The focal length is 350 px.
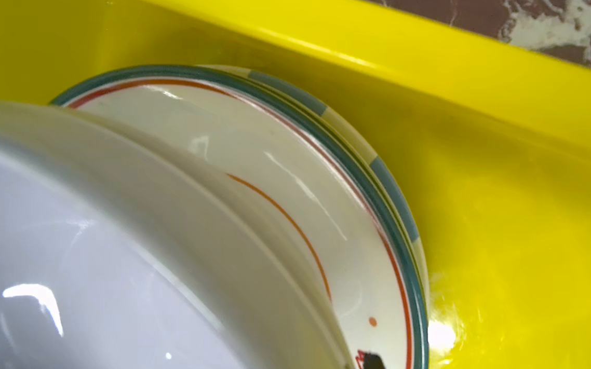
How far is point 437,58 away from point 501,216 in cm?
11.4

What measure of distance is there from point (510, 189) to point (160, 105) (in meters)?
0.148

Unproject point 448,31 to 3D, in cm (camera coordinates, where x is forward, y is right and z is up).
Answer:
(6.1, 2.9, 2.7)

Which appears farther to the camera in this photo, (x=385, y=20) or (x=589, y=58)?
(x=589, y=58)

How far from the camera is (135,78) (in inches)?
5.49

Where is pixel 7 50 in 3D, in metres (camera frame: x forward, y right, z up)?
(0.157, -0.113, 0.051)

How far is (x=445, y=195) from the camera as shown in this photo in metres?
0.154

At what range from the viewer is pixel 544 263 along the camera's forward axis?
0.146 meters

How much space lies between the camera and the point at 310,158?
124 millimetres

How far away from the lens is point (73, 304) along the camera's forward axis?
12.3 cm

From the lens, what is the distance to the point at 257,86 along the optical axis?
128 millimetres

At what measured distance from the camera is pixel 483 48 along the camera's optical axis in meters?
0.059

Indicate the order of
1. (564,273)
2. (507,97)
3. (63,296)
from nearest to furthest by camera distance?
1. (507,97)
2. (63,296)
3. (564,273)

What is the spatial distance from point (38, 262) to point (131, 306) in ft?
0.094

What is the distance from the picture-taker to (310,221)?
134 millimetres

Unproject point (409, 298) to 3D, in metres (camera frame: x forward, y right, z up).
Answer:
(0.125, 0.042, -0.039)

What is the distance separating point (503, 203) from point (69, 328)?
0.557 feet

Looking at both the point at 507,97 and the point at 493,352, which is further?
the point at 493,352

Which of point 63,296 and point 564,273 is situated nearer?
point 63,296

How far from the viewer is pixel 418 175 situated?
157 millimetres

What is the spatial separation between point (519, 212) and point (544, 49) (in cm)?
6.7

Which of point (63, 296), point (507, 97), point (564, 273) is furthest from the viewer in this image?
point (564, 273)
